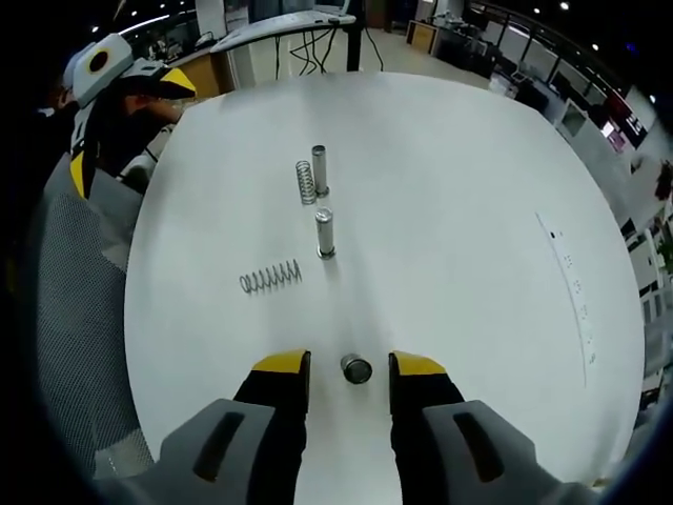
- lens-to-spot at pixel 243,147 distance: 0.258 m.
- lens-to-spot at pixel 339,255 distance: 0.199 m.
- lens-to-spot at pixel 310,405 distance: 0.146 m.
